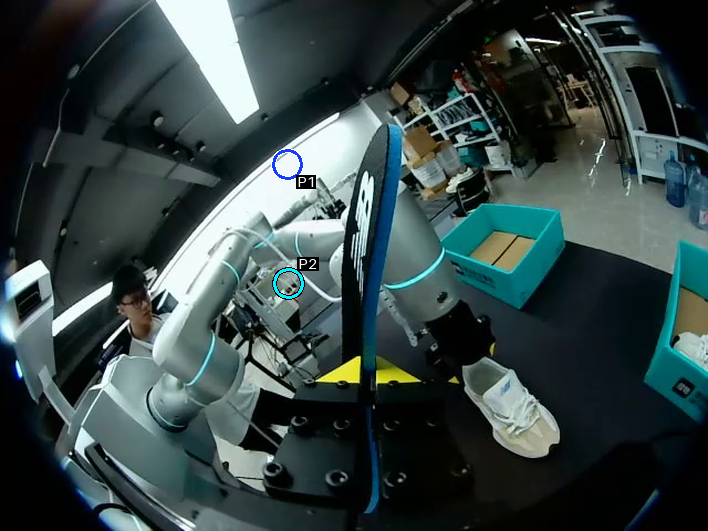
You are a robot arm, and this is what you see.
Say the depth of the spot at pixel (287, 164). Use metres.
4.1
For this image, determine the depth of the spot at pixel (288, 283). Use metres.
3.9
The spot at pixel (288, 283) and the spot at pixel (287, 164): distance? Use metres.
2.4
